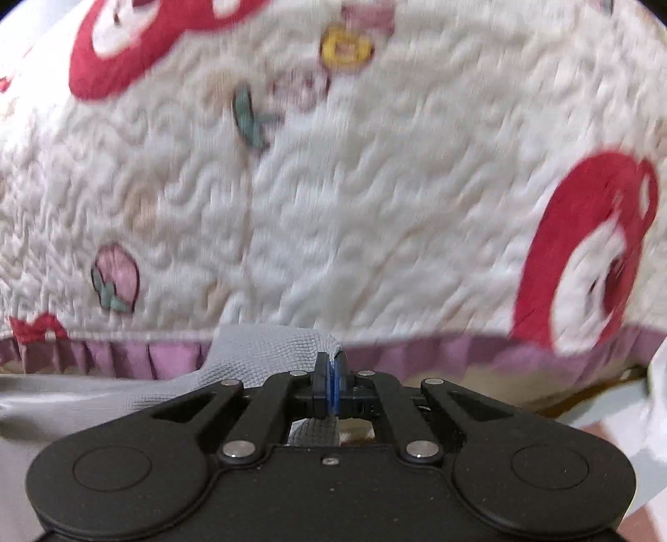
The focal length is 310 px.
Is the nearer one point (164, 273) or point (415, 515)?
point (415, 515)

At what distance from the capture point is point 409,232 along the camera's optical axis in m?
0.202

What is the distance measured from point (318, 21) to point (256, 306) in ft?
0.722

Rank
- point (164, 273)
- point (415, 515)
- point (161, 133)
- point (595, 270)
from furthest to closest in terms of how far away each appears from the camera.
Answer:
point (164, 273), point (161, 133), point (595, 270), point (415, 515)

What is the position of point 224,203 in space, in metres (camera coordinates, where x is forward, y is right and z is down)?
(0.206, -0.075, -0.060)

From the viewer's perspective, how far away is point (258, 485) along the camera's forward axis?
47mm

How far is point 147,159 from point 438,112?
0.216m

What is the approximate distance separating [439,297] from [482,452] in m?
0.172

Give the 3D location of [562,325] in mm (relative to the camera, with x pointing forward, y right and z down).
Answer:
(175, 164, 26)

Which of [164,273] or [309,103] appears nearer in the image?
[309,103]

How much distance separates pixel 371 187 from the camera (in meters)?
0.194

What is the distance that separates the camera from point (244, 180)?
0.200 m

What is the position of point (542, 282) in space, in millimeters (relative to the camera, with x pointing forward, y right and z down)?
(186, 152, -4)

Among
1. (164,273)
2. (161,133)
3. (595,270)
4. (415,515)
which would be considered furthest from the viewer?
(164,273)

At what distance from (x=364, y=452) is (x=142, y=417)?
0.053 metres

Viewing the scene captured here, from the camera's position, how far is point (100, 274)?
0.233m

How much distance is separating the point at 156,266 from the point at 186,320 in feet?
0.169

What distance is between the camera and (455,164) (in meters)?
0.183

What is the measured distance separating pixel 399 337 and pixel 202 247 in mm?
162

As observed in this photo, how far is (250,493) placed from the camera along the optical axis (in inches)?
1.77

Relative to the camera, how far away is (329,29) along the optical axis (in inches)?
6.40

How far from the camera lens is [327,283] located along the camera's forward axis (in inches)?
8.60

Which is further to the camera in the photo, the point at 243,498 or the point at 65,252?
the point at 65,252
